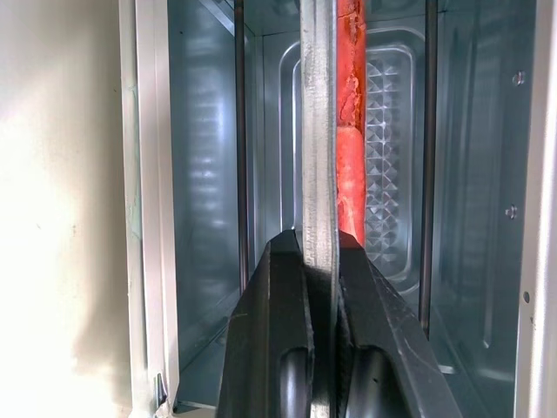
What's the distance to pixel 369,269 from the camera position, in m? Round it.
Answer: It's about 0.07 metres away.
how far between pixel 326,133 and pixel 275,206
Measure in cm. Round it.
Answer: Roughly 30 centimetres.
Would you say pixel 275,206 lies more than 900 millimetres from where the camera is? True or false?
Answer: false
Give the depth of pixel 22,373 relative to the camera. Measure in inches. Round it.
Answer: That's 6 inches.
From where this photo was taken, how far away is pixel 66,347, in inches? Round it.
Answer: Pixel 66,347 sits about 7 inches away.
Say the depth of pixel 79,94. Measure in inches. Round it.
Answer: 8 inches or so.
